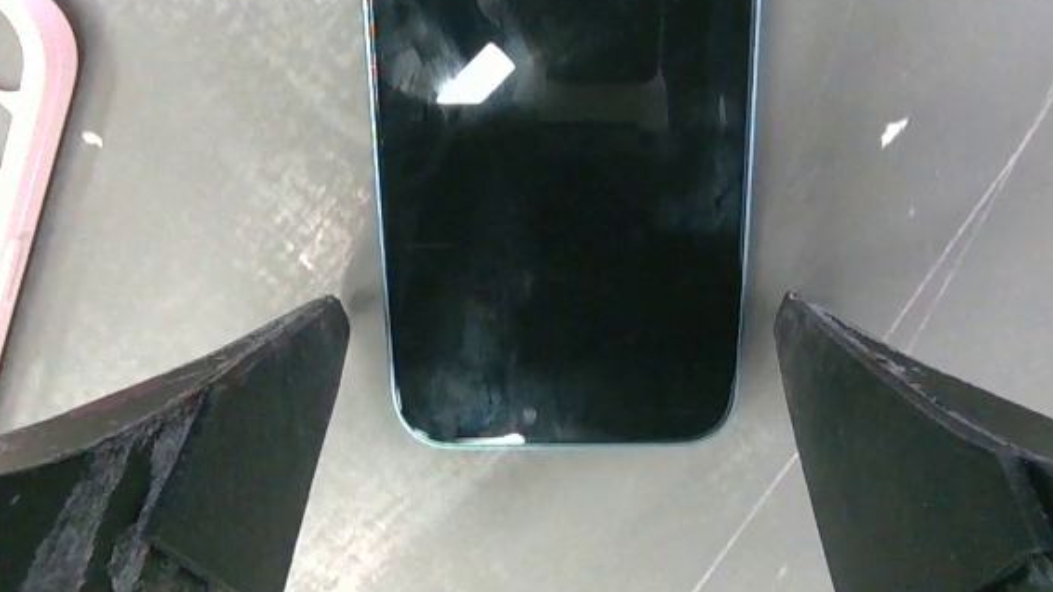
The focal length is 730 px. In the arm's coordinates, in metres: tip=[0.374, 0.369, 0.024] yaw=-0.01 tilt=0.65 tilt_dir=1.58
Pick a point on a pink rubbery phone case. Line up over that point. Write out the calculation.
Pink rubbery phone case: at (13, 190)
Spot straight below the gripper: (560, 315)
Error right in the image: about -0.111 m
Error up in the image: about 0.024 m
Image right, in the arm's axes = (cos(yaw), sin(yaw)) = (cos(-0.01), sin(-0.01)) = (1.000, -0.010)
Image up, in the arm's axes = (-sin(yaw), cos(yaw)) = (0.010, 1.000)
Move = error right * image right + error up * image up = -0.111 * (1.000, -0.010) + 0.024 * (0.010, 1.000) = (-0.111, 0.025) m
Goal = tip + move = (0.374, 0.369) + (-0.111, 0.025) = (0.263, 0.394) m
Distance to move = sqrt((-0.111)^2 + 0.025^2) = 0.114 m
Lined up before moving (within 0.02 m)? 0.114 >= 0.02, so no
